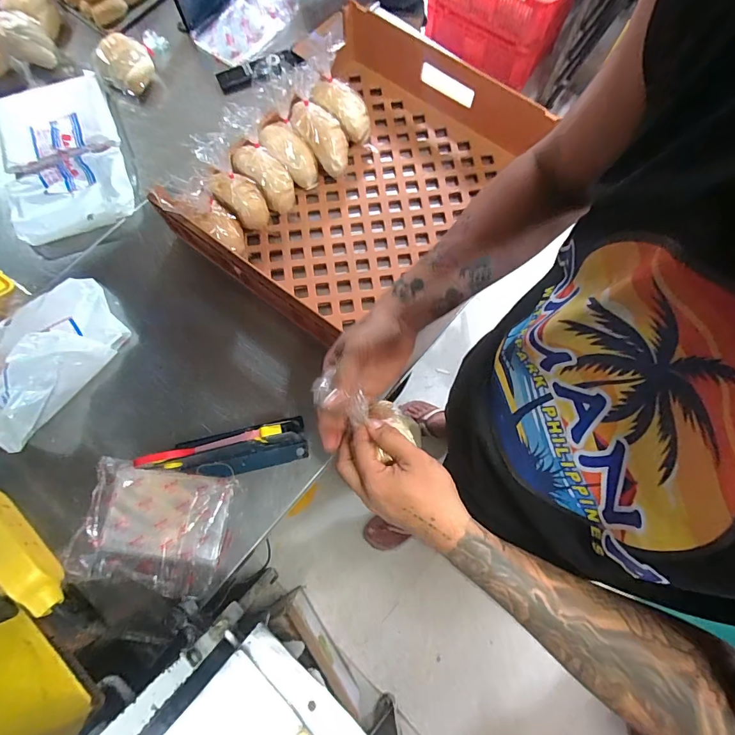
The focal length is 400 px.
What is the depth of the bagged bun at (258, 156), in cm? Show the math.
Opposite edges: (230, 104), (283, 214)
Physical size ~ 21.3 cm
Size in the image = sqrt((283 - 230)**2 + (214 - 104)**2) = 122 px
Depth = focal length * physical size / size in the image = 400 * 21.3 / 122 = 69.8 cm
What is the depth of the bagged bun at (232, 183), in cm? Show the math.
Opposite edges: (195, 138), (264, 231)
Physical size ~ 19.3 cm
Size in the image = sqrt((264 - 195)**2 + (231 - 138)**2) = 116 px
Depth = focal length * physical size / size in the image = 400 * 19.3 / 116 = 66.6 cm
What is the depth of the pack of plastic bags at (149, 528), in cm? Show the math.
Opposite edges: (85, 516), (225, 542)
Physical size ~ 21.5 cm
Size in the image = sqrt((225 - 85)**2 + (542 - 516)**2) = 142 px
Depth = focal length * physical size / size in the image = 400 * 21.5 / 142 = 60.6 cm
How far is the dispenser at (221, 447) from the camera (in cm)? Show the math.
Opposite edges: (134, 466), (304, 427)
Physical size ~ 25.9 cm
Size in the image = sqrt((304 - 134)**2 + (466 - 427)**2) = 174 px
Depth = focal length * physical size / size in the image = 400 * 25.9 / 174 = 59.5 cm
